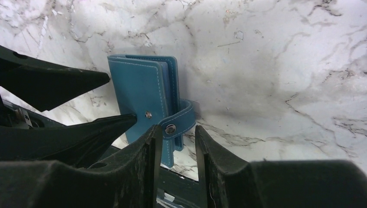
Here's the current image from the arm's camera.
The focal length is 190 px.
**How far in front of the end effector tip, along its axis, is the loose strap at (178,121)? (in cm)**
The axial distance from the jaws to the loose strap at (178,121) is 0.8 cm.

